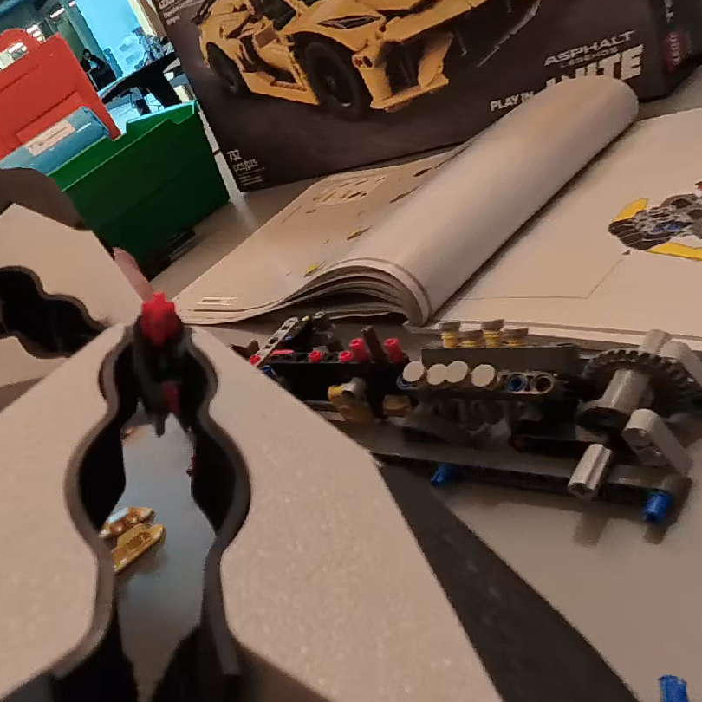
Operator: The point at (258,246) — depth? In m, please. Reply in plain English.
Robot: The point at (258,246) appears at a camera distance of 0.564 m.
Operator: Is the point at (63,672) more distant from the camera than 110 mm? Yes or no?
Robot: no
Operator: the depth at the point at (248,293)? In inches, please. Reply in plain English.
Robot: From the lens, the point at (248,293) is about 19.1 in away.
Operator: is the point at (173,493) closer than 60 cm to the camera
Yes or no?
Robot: yes
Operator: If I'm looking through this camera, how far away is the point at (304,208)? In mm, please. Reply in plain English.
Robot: The distance between the lens and the point at (304,208) is 592 mm.
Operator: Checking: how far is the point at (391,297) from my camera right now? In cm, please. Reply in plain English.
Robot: Along the camera's viewing axis, the point at (391,297) is 35.5 cm out.
